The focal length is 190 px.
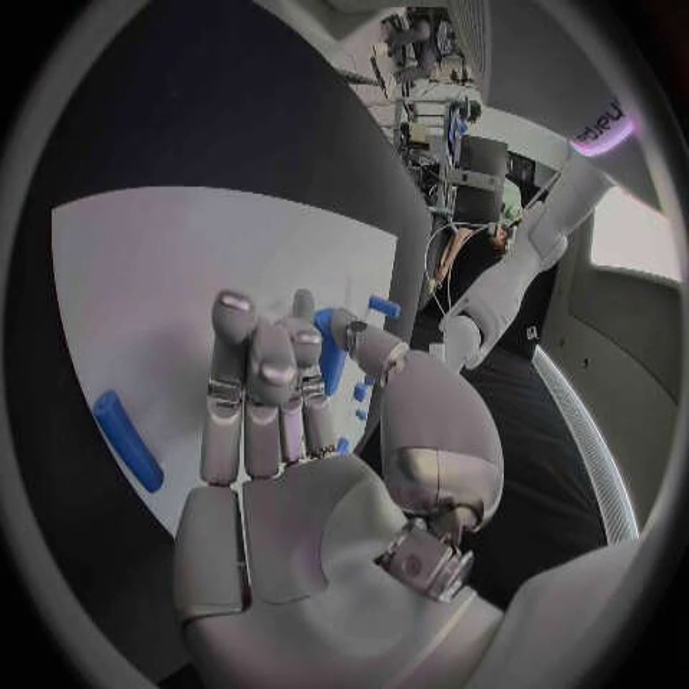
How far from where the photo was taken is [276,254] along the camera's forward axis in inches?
4.91

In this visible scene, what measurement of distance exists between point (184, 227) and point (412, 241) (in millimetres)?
451

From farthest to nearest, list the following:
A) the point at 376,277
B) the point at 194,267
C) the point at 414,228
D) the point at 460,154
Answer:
the point at 460,154, the point at 414,228, the point at 376,277, the point at 194,267

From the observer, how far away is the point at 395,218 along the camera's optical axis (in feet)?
0.966

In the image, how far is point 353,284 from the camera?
225mm

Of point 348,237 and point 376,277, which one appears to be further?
point 376,277

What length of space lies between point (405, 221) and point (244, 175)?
33.3 centimetres

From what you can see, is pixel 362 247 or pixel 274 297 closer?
pixel 274 297

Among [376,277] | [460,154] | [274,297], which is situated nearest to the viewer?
[274,297]

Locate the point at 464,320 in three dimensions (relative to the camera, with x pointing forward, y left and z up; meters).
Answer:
(0.337, -0.250, 0.036)

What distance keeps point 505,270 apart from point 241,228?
1.579 ft

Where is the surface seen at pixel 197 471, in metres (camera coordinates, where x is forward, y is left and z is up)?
(0.105, 0.103, -0.075)

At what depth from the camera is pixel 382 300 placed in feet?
0.846

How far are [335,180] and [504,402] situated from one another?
79.06 inches

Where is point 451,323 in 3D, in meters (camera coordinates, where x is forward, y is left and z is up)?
(0.357, -0.231, 0.032)

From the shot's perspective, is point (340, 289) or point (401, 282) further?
point (401, 282)

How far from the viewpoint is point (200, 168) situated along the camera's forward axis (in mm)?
68

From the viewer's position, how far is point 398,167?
25.7 cm

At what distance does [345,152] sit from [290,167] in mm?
74

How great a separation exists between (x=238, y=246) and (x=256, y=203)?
24mm

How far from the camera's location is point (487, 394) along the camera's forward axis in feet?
4.772

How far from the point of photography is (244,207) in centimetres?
9.5

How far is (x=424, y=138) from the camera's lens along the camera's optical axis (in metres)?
0.911
